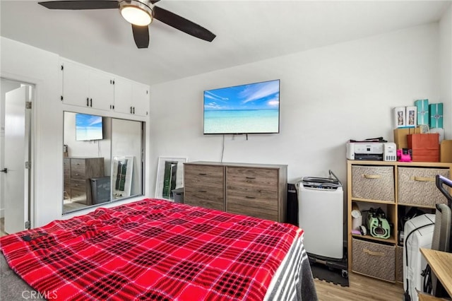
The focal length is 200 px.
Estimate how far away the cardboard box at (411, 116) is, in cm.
210.9
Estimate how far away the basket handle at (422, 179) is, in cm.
180.1
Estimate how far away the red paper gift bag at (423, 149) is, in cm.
186.9
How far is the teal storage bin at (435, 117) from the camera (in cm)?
199.5
